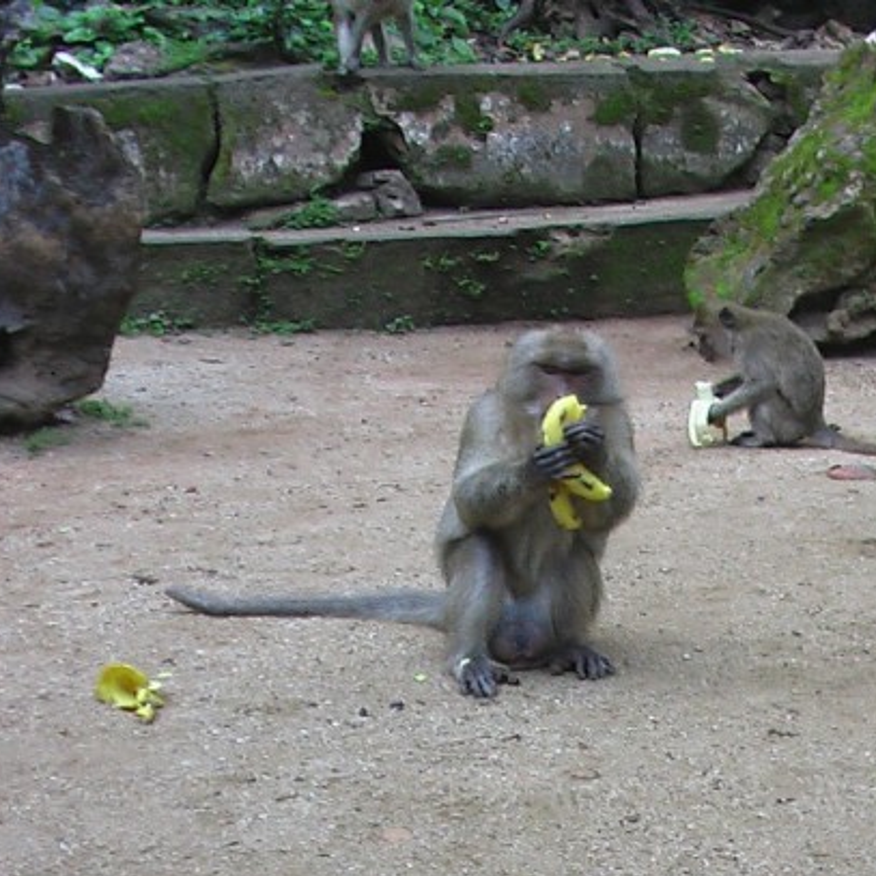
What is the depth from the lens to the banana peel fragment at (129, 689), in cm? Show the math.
Edges: (97, 674), (163, 705)
True span across the view ≈ 16.7 cm
Span in the image = √((163 - 97)² + (705 - 674)²) = 73 px
Focal length ≈ 1870 px
Depth = focal length · true span / span in the image = 1870 · 16.7 / 73 = 427.8 cm
